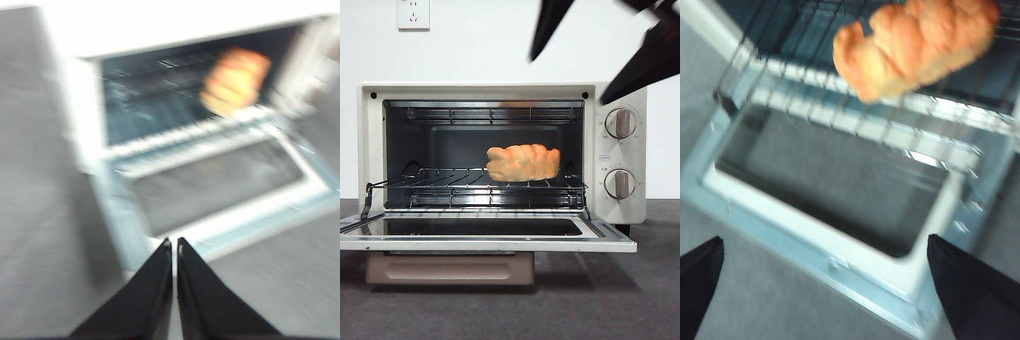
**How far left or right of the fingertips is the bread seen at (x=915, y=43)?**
right: 55 mm

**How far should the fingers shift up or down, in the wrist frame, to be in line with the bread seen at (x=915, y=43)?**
up: 73 mm

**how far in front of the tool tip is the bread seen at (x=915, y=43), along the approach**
108 mm

